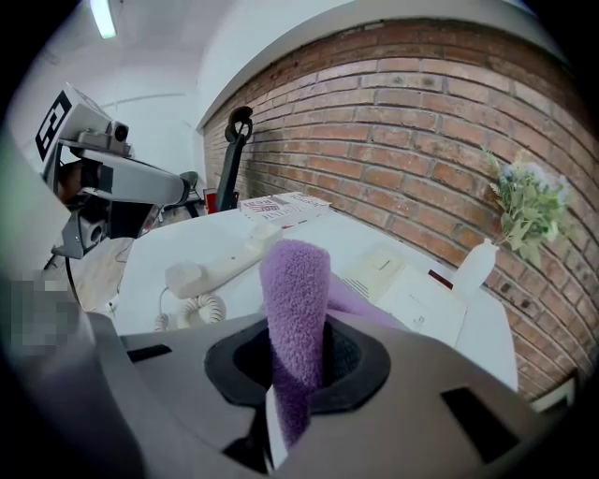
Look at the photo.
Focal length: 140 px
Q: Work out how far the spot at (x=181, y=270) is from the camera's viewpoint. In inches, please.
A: ~5.6 inches.
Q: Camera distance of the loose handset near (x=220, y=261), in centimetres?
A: ~19.7 centimetres.
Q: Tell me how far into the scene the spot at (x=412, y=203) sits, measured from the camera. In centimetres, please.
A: ~31.7 centimetres.
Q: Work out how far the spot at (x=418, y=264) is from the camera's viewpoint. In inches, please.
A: ~11.1 inches.
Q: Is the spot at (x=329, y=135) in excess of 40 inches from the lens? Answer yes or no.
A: No.
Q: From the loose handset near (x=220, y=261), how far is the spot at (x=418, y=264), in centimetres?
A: ~41.7 centimetres.
